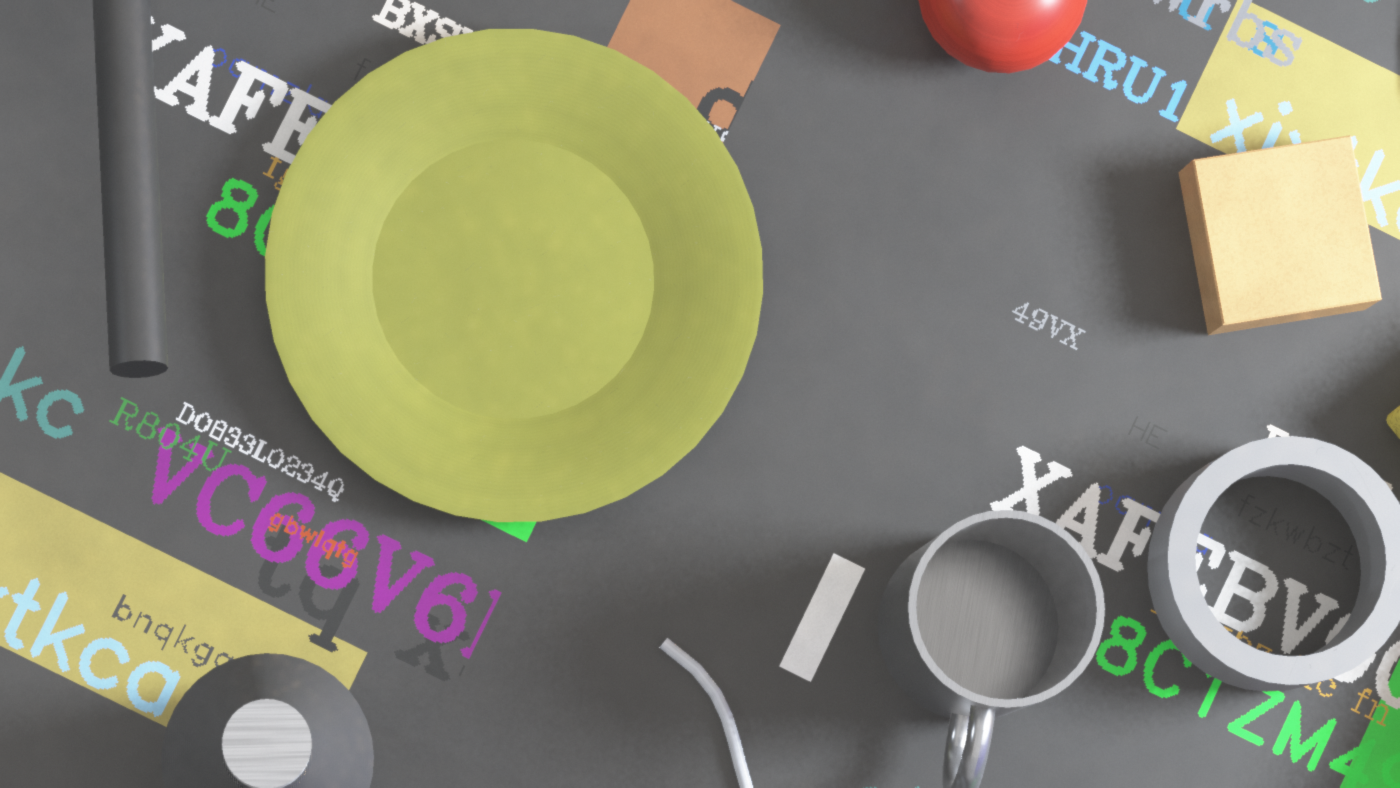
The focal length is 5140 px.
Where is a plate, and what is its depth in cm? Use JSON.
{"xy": [514, 275], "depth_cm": 205.2}
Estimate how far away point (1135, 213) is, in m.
2.079
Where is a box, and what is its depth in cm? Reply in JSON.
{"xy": [1279, 235], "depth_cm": 204.9}
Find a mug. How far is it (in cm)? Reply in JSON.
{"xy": [989, 626], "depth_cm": 205.1}
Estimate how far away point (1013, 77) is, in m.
2.082
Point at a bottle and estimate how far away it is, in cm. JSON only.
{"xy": [267, 729], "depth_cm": 172.7}
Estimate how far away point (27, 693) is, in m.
2.021
